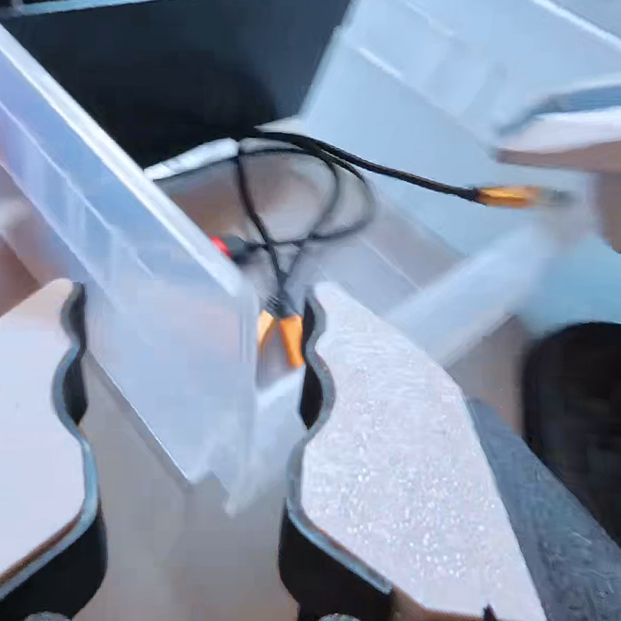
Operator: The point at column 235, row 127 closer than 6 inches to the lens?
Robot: No.
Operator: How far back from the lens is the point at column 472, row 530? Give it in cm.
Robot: Estimated at 8 centimeters.
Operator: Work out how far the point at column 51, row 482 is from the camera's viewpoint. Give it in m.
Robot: Estimated at 0.07 meters.
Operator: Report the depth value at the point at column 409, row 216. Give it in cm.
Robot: The camera is 31 centimeters from the point at column 409, row 216.
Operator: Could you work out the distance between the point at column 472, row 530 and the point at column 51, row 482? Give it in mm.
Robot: Best guess: 54 millimeters.
